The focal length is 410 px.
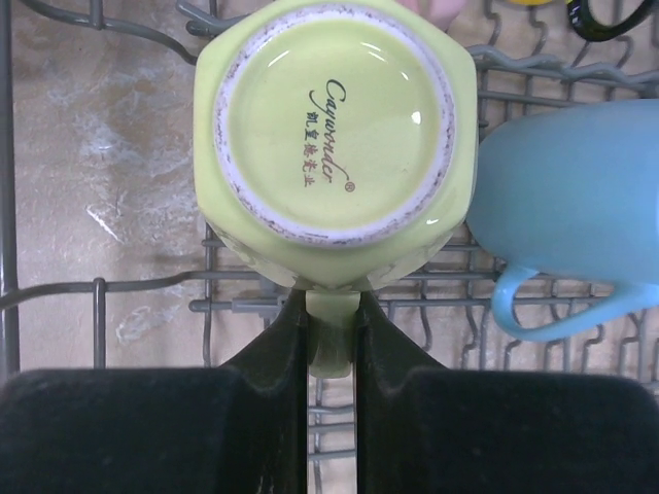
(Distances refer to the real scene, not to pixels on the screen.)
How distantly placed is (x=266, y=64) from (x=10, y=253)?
17.3cm

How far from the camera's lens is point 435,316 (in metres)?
0.237

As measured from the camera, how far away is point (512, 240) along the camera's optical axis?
0.194 metres

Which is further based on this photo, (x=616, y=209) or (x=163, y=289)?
(x=163, y=289)

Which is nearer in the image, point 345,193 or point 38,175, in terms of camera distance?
point 345,193

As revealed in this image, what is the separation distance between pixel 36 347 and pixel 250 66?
0.609 ft

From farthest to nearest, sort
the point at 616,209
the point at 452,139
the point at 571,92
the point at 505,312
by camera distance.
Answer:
the point at 571,92 → the point at 505,312 → the point at 616,209 → the point at 452,139

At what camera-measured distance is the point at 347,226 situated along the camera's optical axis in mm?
87

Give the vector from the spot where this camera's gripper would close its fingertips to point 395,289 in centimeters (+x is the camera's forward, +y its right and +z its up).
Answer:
(8.0, 3.5, -0.5)

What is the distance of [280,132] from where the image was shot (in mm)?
88

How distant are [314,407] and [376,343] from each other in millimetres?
146

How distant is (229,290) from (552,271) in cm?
15.7

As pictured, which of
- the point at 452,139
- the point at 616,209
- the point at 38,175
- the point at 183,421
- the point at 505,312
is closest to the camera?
the point at 183,421

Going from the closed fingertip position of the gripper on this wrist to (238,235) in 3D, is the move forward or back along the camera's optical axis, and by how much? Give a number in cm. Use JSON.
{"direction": "back", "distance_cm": 5.7}

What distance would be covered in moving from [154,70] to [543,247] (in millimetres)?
197

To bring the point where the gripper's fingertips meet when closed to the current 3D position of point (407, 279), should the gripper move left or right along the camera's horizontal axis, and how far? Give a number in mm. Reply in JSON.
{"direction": "right", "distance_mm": 41}

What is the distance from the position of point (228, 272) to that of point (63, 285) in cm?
7.8

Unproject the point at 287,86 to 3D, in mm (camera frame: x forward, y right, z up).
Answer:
(87, -11, 36)

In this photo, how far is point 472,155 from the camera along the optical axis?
92 mm

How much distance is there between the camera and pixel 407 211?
0.285ft

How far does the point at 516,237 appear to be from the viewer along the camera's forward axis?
19.1 centimetres

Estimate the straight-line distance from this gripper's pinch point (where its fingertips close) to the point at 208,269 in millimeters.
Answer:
84

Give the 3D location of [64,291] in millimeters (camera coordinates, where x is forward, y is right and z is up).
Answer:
(193, -131, -19)

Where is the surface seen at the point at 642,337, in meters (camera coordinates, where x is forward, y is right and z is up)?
(0.270, 0.207, -0.057)

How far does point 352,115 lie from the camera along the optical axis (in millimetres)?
88

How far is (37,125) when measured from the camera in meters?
0.183

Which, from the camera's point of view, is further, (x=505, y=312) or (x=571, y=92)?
(x=571, y=92)
